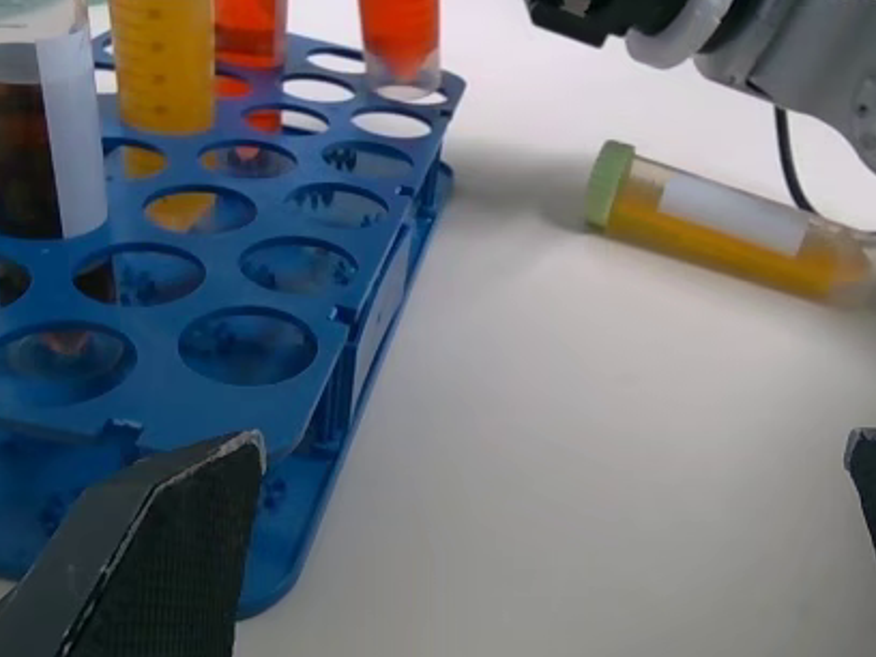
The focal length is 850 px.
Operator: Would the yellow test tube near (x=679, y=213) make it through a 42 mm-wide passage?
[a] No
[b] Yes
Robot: [b]
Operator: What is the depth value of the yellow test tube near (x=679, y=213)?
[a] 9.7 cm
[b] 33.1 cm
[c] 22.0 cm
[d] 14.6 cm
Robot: [b]
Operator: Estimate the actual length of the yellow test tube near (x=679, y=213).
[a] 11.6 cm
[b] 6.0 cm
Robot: [a]
